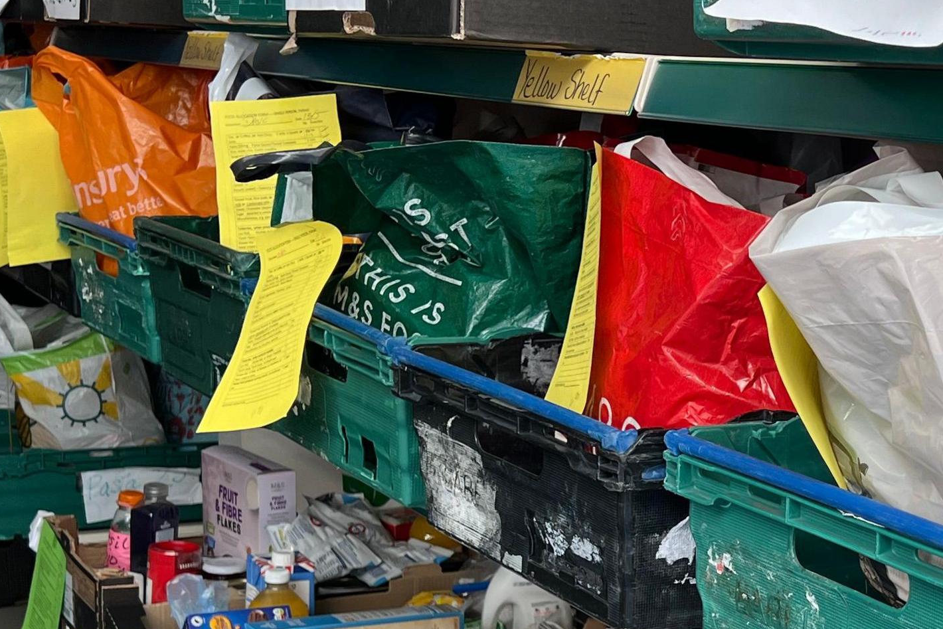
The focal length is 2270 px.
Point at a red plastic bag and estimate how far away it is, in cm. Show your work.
Position in the image: (675, 297)
Endpoints: (649, 139), (698, 425)
Apparent size = sqrt((698 - 649)^2 + (425 - 139)^2) = 290 px
Actual size ≈ 25.6 cm
Distance = focal length * actual size / apparent size = 2270 * 25.6 / 290 = 200.4 cm
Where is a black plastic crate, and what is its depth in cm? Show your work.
Position in the image: (550, 491)
Endpoints: (397, 356), (700, 622)
Apparent size = sqrt((700 - 397)^2 + (622 - 356)^2) = 403 px
Actual size ≈ 37.0 cm
Distance = focal length * actual size / apparent size = 2270 * 37.0 / 403 = 208.4 cm
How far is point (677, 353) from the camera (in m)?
1.996
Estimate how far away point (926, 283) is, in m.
1.605
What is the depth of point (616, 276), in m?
2.074
